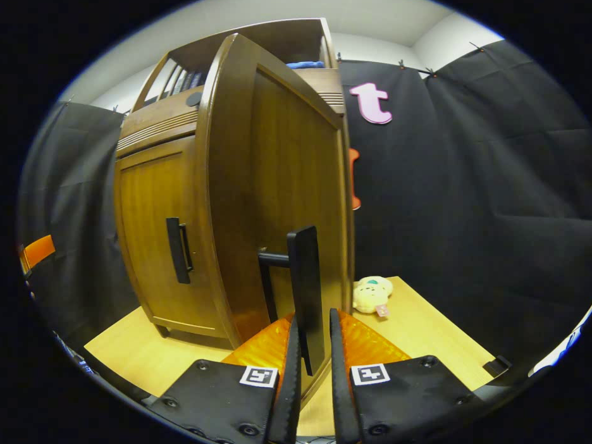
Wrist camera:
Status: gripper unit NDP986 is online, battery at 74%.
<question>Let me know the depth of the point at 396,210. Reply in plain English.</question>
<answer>From the viewpoint of this photo, the point at 396,210 is 843 millimetres away.</answer>
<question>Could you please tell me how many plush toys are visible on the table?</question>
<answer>One plush toy.</answer>
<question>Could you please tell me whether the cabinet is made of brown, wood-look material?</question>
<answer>Yes, it is.</answer>
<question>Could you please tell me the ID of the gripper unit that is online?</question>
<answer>The gripper unit that is online is NDP986.</answer>
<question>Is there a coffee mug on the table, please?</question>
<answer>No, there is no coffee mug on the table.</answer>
